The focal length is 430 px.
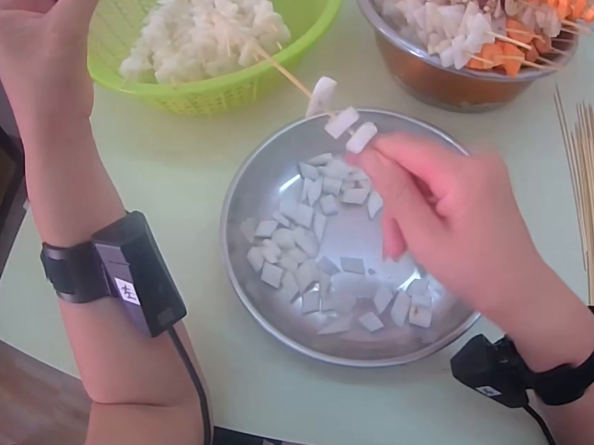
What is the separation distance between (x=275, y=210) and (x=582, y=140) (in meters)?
0.372

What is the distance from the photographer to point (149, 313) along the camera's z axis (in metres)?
0.234

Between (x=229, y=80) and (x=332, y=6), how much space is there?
0.451ft

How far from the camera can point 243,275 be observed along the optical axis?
1.185ft

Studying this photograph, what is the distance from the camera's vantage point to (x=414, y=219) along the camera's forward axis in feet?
0.694

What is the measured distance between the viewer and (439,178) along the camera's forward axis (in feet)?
0.657

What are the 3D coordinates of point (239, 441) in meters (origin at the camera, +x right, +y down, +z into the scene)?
(-0.080, 0.276, 0.488)

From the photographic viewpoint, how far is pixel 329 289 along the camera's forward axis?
37.9 cm

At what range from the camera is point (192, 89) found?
36.6 cm

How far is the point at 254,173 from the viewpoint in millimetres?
396

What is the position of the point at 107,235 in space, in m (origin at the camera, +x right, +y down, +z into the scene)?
(-0.099, 0.010, 0.212)

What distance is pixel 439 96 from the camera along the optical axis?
43.3 cm

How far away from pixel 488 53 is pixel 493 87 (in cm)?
9.9

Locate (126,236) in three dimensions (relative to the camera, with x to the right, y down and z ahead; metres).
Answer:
(-0.087, 0.010, 0.209)

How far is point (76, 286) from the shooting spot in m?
0.234
